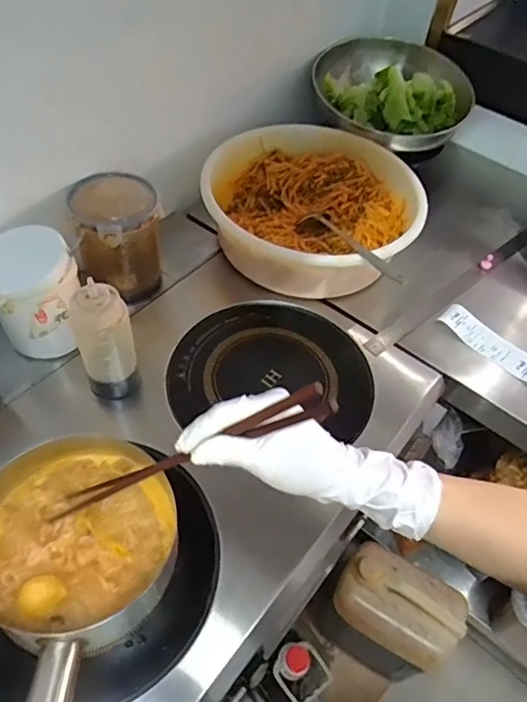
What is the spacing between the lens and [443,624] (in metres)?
1.01

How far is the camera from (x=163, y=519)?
56.7 centimetres

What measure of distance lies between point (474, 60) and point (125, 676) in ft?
3.73

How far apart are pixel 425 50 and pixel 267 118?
1.152ft

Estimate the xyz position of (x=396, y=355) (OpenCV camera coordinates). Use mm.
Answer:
(196, 6, 781)

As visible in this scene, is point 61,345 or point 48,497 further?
point 61,345

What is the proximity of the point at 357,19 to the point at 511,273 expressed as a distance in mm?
653

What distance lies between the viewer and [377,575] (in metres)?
1.03

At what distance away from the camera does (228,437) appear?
15.39 inches

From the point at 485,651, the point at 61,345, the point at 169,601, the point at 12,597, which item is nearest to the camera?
the point at 12,597

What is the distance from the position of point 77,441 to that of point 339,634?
36.62 inches

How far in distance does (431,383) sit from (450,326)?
0.11 m

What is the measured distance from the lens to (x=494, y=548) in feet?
1.23

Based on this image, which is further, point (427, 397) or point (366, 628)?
point (366, 628)

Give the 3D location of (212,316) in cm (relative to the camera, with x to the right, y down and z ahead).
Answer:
(-7.8, -5.3, 81.1)

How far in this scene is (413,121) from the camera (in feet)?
2.97

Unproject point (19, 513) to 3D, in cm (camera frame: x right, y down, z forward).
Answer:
(-26.7, 17.8, 57.6)

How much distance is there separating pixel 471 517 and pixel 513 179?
0.90 meters

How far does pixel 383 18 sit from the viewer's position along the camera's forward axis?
1.10 meters

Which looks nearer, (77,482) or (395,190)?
(77,482)

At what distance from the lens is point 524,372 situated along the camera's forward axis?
0.78 m

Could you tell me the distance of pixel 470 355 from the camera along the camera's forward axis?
79.1 cm

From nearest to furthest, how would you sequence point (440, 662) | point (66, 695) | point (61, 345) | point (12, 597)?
point (66, 695)
point (12, 597)
point (61, 345)
point (440, 662)
